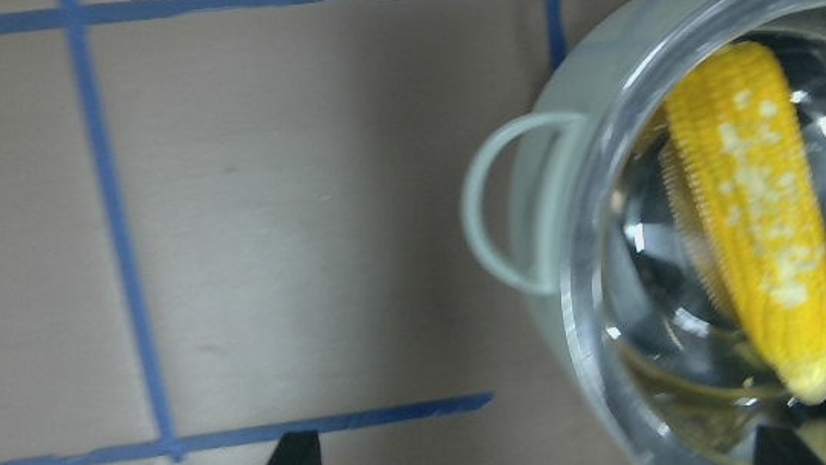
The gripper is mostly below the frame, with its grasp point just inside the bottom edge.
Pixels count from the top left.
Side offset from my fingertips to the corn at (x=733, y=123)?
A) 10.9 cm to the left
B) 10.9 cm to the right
B

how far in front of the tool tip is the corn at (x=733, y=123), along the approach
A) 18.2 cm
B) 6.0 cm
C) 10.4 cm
A

